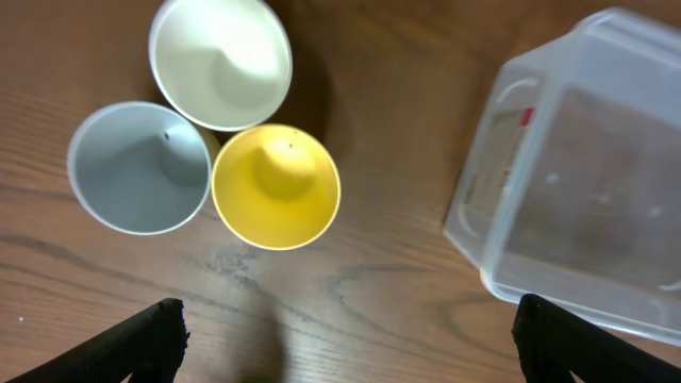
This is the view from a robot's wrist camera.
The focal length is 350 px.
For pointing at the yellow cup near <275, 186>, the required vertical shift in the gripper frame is down.
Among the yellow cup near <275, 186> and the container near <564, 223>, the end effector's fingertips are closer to the yellow cup.
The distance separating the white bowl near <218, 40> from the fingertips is 19.9 cm.
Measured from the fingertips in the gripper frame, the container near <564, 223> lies 21.3 cm right, 10.0 cm down and 21.2 cm forward.
